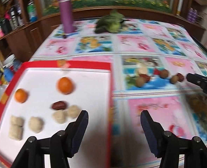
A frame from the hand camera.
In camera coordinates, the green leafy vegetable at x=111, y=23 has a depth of 37 cm.
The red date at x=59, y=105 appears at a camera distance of 18 cm.
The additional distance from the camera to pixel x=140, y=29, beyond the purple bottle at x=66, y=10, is 8 cm.
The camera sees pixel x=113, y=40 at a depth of 37 cm.
